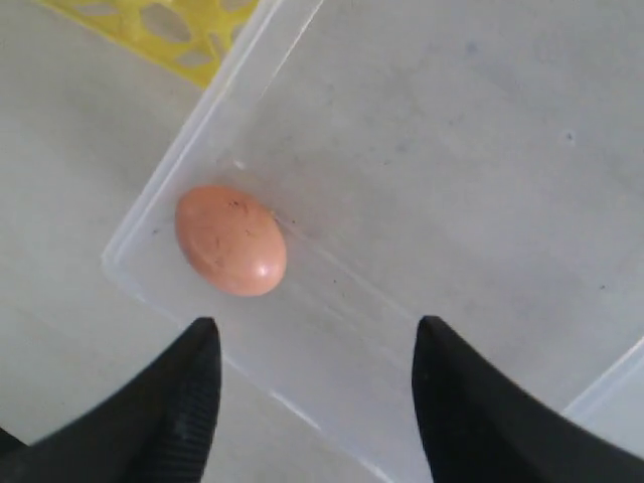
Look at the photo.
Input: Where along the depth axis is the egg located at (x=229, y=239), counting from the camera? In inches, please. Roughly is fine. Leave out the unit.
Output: 8
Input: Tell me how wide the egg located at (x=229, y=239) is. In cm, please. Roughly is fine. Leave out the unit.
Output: 6
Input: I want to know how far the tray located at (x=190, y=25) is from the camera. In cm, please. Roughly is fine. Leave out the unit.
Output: 24
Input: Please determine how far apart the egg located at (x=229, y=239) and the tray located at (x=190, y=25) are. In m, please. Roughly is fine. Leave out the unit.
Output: 0.11
